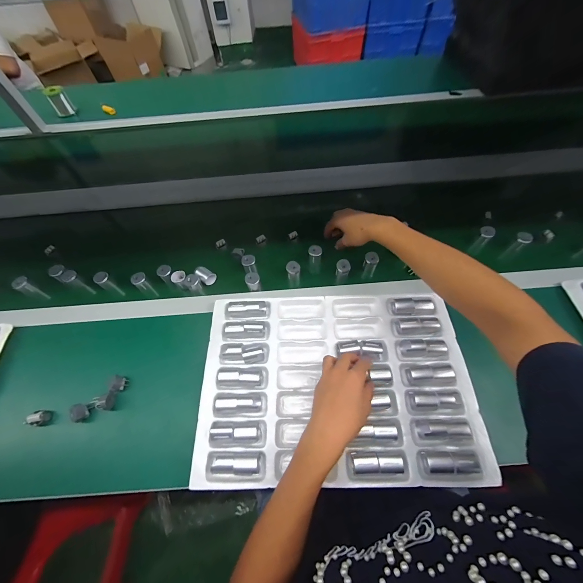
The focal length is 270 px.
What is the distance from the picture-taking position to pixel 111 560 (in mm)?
817

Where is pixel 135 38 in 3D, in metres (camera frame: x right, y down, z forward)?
(-1.117, -1.814, 1.915)

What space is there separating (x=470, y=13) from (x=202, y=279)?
3.878ft

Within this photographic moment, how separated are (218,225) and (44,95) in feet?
2.46

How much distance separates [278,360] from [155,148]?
1882 millimetres

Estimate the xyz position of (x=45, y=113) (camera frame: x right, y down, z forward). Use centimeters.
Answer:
(-82.1, -59.3, 89.1)

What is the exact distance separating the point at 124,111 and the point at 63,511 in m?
2.01

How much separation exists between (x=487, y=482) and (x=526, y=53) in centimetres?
127.1

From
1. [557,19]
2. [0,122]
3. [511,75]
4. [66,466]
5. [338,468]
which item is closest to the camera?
[338,468]

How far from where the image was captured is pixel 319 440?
1.153 ft

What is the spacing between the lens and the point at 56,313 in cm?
57.0

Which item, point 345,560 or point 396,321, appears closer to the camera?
point 345,560

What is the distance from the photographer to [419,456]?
41.2 centimetres

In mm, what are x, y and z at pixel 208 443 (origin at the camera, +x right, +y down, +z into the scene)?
(-132, 241, 423)

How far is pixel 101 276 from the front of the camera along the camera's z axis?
574 mm

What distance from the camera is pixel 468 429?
0.41 metres

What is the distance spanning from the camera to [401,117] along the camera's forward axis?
5.226 ft

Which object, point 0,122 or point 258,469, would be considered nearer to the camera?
point 258,469

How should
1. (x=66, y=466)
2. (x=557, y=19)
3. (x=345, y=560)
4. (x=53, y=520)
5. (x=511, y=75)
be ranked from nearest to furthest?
(x=345, y=560), (x=66, y=466), (x=53, y=520), (x=557, y=19), (x=511, y=75)

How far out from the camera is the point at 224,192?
77.0cm

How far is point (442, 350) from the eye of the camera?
469 millimetres

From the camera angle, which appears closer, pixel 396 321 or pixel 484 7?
pixel 396 321

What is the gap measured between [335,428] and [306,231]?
3.232 feet
